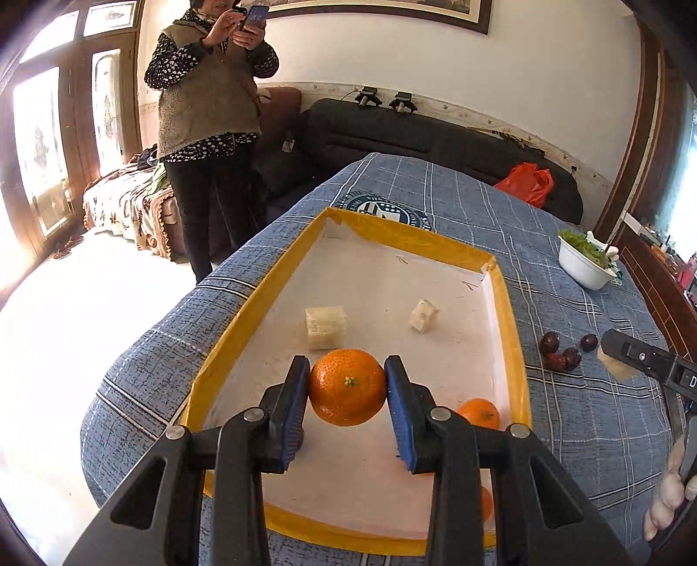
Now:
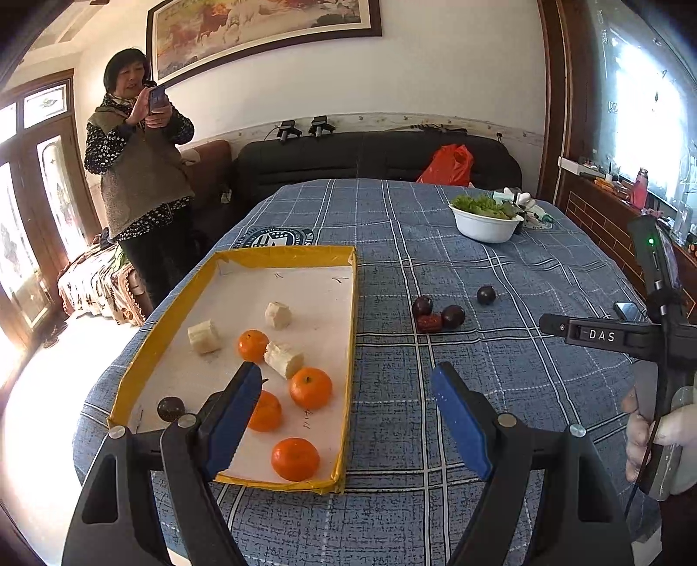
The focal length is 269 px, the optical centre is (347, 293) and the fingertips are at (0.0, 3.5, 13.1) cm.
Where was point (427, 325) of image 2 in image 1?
[556, 364]
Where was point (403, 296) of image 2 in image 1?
[528, 324]
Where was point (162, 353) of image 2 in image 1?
[253, 332]
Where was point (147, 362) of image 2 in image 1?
[237, 346]
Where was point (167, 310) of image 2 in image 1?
[268, 272]
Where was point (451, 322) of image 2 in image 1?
[570, 365]
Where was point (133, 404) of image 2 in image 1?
[212, 401]
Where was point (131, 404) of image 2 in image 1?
[210, 401]
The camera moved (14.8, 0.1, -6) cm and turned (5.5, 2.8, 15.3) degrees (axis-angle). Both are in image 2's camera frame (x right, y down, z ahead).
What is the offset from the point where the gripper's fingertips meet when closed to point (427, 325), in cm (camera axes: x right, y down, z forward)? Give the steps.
Same point in image 1: (556, 364)
Lens distortion: too large to triangulate
Estimated depth ≈ 29.0 cm
Right of the camera ≈ 9.0 cm
Down from the camera ≈ 3.7 cm
Offset = (right, down, depth) - fingertips = (9.0, 3.7, 29.0) - (0.0, 3.5, 13.1) = (9.0, 0.2, 15.9) cm
Between the fingers? no
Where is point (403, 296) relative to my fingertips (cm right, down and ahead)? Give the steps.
Same point in image 1: (528, 324)
Lens distortion: too large to triangulate
Estimated depth ≈ 35.1 cm
Right of the camera = (x - centre x) × depth / focal length = (403 - 347) × 35.1 / 269 = 7.3 cm
Down from the camera = (y - centre y) × depth / focal length = (296 - 293) × 35.1 / 269 = 0.4 cm
Offset = (right, down, depth) - fingertips = (7.3, 0.4, 35.1) - (0.0, 3.5, 13.1) = (7.3, -3.1, 22.0) cm
Between the fingers? no
